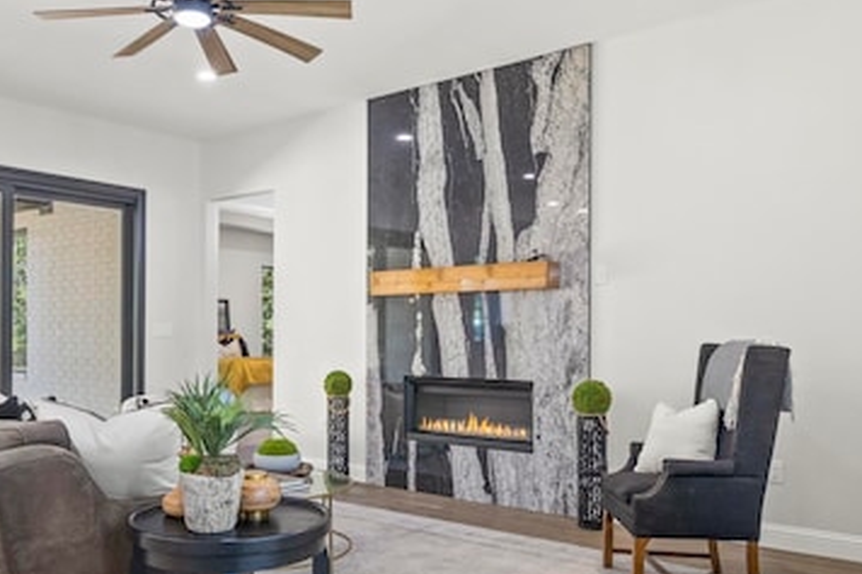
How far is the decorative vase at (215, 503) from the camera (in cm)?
209.2
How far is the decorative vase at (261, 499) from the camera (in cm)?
222.3
